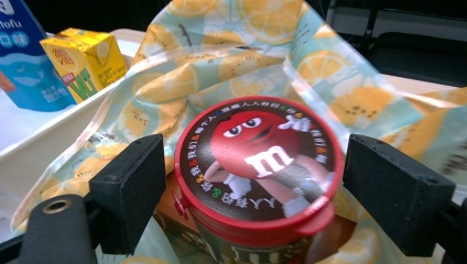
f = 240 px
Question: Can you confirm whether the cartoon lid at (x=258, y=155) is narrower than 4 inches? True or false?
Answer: true

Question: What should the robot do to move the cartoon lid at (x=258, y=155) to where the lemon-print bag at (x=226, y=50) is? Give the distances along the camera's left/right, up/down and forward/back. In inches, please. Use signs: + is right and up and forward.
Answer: -0.6, 2.8, 3.2

